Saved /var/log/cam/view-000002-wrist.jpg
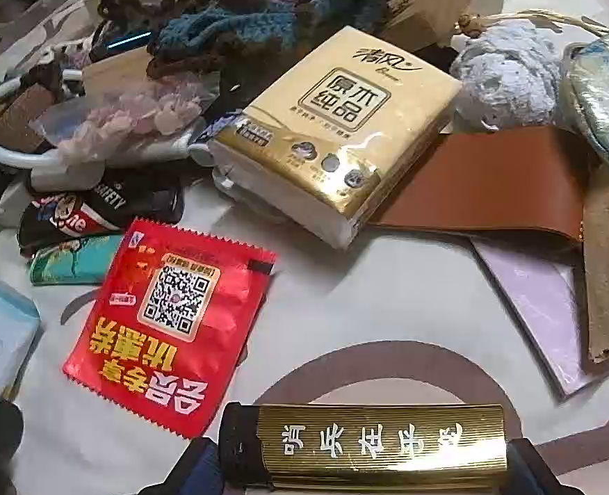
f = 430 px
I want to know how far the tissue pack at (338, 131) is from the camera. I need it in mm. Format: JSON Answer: {"estimate_mm": 128}
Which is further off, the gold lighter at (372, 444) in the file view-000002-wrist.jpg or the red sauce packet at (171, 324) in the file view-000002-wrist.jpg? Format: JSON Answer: {"estimate": "red sauce packet"}
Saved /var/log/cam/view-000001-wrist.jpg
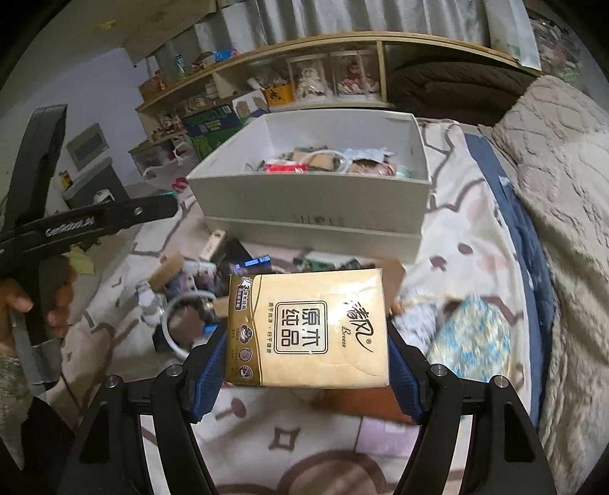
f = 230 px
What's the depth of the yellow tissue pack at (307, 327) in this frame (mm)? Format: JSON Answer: {"estimate_mm": 94}
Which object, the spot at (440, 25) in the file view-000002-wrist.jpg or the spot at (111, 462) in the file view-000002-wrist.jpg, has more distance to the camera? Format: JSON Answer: {"estimate": "spot at (440, 25) in the file view-000002-wrist.jpg"}
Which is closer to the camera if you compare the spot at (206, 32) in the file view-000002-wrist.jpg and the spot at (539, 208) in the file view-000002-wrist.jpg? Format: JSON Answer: {"estimate": "spot at (539, 208) in the file view-000002-wrist.jpg"}
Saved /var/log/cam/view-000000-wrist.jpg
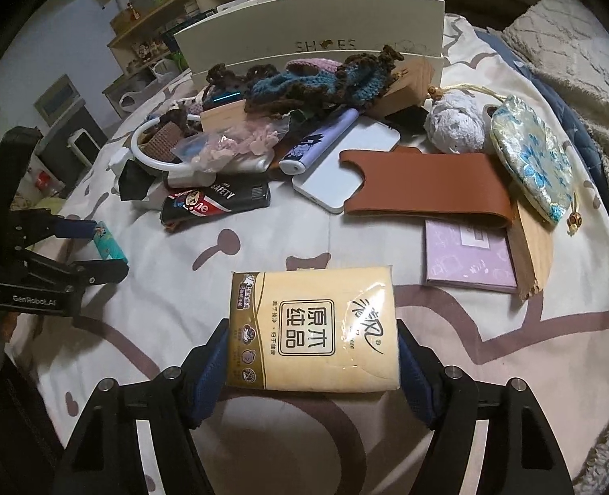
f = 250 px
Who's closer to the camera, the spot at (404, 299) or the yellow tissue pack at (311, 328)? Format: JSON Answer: {"estimate": "yellow tissue pack at (311, 328)"}
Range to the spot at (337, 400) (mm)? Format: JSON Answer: {"estimate_mm": 95}
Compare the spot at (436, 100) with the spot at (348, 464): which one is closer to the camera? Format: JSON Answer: {"estimate": "spot at (348, 464)"}
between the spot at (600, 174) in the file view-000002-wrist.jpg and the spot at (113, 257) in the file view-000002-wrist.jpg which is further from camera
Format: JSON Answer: {"estimate": "spot at (113, 257) in the file view-000002-wrist.jpg"}
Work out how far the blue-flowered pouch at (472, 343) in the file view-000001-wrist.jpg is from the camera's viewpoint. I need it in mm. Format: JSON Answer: {"estimate_mm": 151}
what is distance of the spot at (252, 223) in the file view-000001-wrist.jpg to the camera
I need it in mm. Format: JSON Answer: {"estimate_mm": 303}
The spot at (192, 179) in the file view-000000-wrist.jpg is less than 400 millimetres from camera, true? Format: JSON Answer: {"estimate": true}
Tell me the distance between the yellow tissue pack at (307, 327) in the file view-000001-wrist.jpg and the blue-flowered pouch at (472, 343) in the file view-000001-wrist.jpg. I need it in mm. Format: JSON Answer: {"estimate_mm": 154}
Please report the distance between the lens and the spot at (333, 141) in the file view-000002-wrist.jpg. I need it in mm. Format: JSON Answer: {"estimate_mm": 126}
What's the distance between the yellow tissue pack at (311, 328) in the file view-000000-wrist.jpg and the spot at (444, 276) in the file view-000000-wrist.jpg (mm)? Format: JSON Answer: {"estimate_mm": 71}
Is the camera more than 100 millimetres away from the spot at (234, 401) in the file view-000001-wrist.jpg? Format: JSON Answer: {"estimate": true}
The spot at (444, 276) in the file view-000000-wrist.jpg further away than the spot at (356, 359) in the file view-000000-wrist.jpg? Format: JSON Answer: {"estimate": true}
